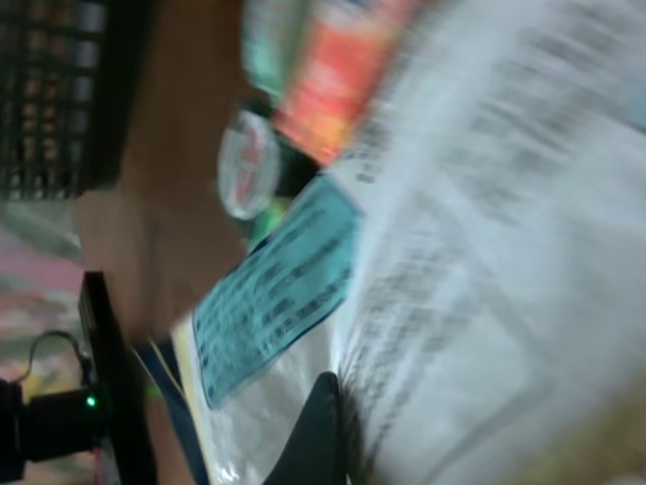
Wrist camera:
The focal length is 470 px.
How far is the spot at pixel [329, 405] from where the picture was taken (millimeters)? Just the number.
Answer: 78
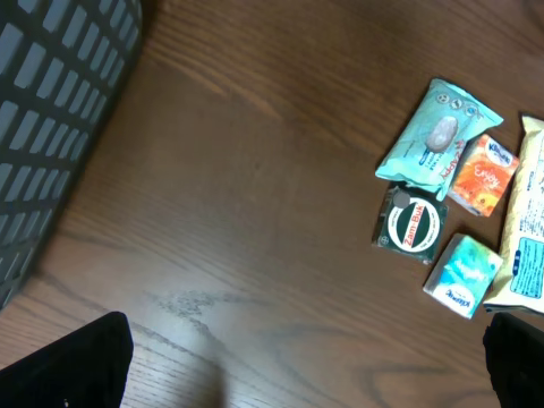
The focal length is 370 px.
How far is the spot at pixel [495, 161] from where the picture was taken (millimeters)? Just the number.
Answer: 362
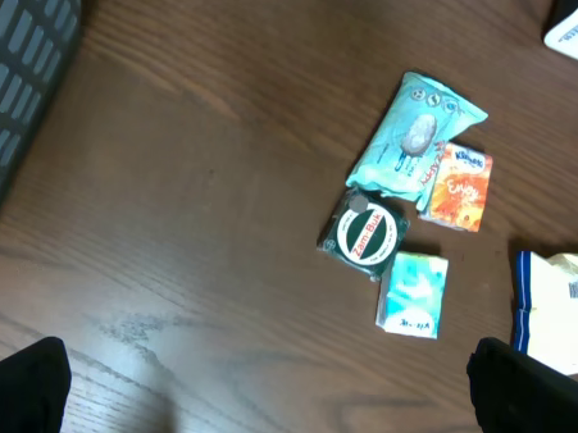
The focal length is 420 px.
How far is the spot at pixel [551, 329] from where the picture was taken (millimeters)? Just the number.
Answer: 390
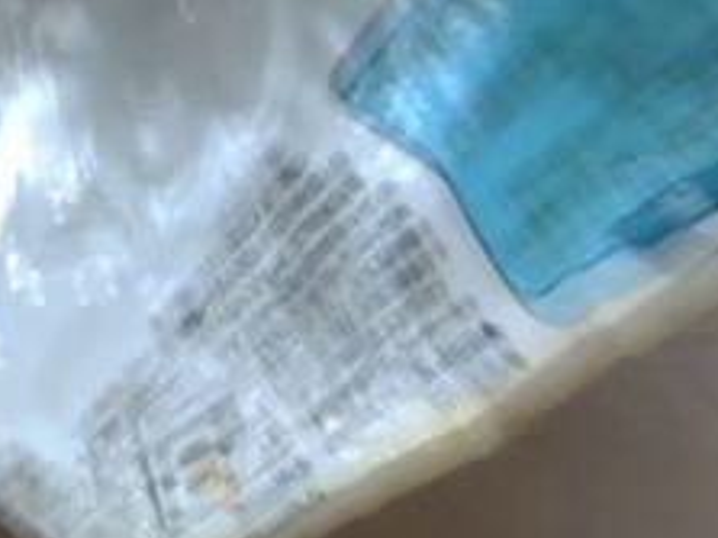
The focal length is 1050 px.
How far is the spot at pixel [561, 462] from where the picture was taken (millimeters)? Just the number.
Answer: 160
